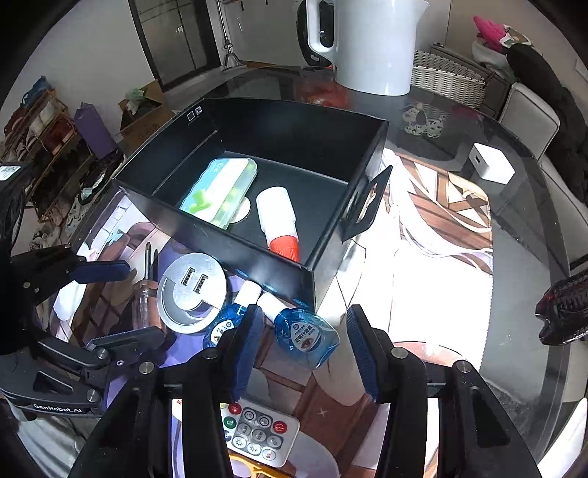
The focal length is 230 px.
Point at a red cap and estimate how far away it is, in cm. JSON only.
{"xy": [284, 247], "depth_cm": 14.4}
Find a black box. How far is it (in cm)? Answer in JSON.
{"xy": [279, 121], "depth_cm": 16.5}
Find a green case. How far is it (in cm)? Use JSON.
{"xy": [221, 188], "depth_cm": 17.2}
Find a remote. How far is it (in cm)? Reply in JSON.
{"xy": [257, 430], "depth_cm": 10.5}
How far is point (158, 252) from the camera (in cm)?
17.6
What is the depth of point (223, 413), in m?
0.111
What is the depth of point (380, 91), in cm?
29.3
